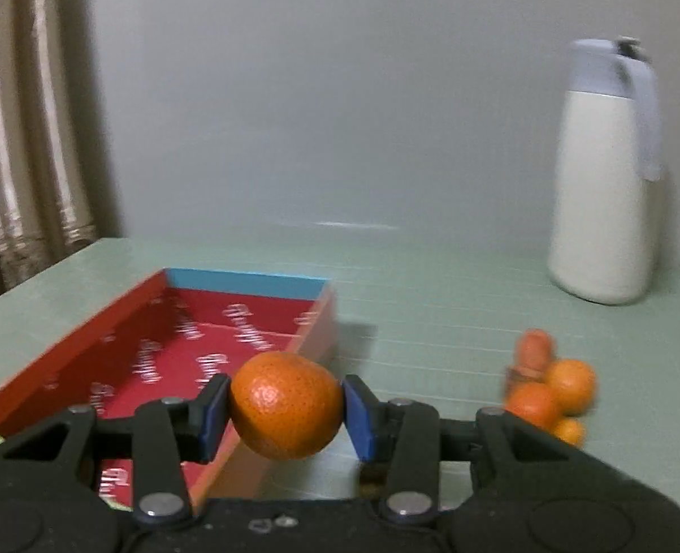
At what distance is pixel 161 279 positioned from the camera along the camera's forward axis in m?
0.365

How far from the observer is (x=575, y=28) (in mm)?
387

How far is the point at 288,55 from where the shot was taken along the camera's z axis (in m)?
0.513

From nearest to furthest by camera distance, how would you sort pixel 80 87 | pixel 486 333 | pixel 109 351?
pixel 109 351 < pixel 486 333 < pixel 80 87

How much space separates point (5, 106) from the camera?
0.522 metres

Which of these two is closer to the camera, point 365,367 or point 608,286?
point 365,367

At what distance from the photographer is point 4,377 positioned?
0.292 metres

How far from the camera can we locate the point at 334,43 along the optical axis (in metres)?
0.490

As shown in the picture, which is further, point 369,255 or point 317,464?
point 369,255

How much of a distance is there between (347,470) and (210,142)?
1.735ft

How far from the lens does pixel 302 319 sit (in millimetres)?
353

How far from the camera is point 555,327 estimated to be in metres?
0.356

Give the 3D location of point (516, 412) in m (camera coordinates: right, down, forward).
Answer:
(0.106, 0.078, 0.225)

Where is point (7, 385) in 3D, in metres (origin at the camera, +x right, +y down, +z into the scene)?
(-0.211, 0.070, 0.201)

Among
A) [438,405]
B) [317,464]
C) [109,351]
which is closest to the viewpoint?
[317,464]

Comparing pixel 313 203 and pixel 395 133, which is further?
pixel 313 203

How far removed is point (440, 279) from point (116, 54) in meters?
0.642

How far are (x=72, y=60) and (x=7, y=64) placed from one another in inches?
5.45

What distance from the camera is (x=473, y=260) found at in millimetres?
505

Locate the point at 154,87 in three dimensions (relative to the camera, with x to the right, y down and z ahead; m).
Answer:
(-0.294, -0.312, 0.591)

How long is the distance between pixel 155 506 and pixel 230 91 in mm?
604

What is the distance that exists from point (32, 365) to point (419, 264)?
0.415 m

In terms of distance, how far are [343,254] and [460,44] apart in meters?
0.307
